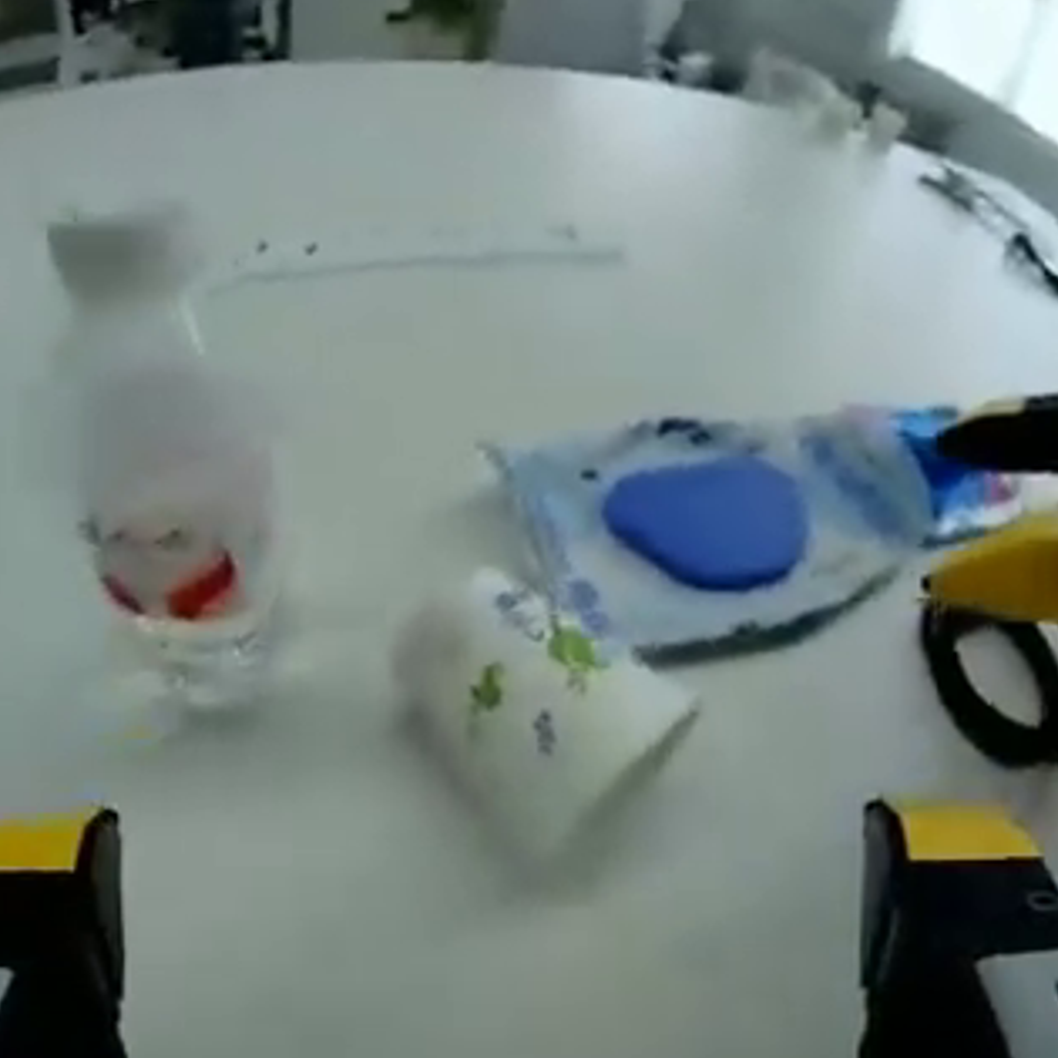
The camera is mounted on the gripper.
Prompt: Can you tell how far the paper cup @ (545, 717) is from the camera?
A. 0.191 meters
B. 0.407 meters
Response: A

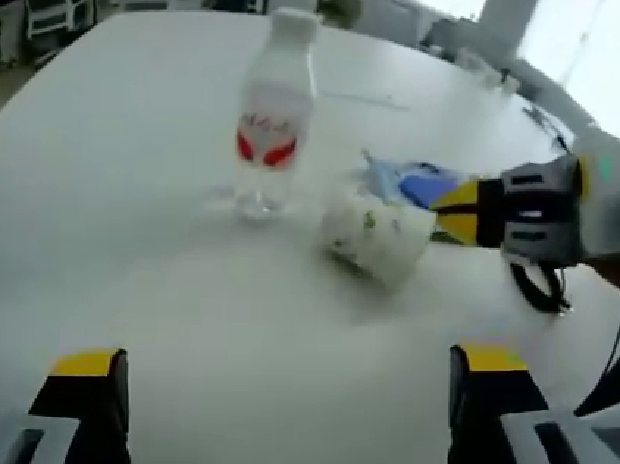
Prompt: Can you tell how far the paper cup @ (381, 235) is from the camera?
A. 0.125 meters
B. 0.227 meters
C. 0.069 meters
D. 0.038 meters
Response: B

